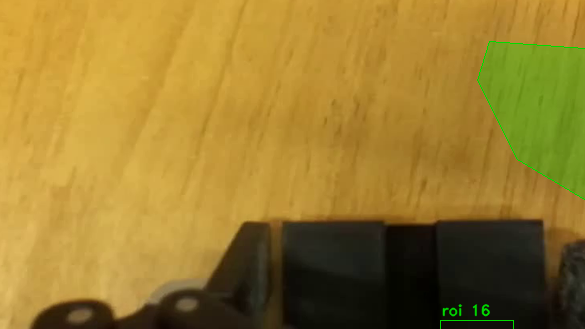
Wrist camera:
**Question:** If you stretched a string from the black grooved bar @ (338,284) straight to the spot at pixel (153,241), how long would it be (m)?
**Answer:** 0.053 m.

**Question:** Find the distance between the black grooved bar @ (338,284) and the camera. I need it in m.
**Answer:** 0.144 m.

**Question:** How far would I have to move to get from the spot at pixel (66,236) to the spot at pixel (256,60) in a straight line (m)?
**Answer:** 0.073 m.

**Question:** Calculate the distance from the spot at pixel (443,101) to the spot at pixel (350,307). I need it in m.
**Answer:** 0.062 m.

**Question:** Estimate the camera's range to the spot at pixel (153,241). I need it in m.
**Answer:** 0.162 m.

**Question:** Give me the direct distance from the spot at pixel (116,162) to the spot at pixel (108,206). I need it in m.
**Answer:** 0.013 m.

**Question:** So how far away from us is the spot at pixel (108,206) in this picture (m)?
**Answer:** 0.165 m.

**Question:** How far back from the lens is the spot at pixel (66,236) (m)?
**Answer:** 0.165 m.

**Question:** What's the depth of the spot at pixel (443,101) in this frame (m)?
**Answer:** 0.161 m.

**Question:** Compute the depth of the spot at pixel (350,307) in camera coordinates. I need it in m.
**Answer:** 0.142 m.

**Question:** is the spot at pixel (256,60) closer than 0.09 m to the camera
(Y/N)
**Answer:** N.

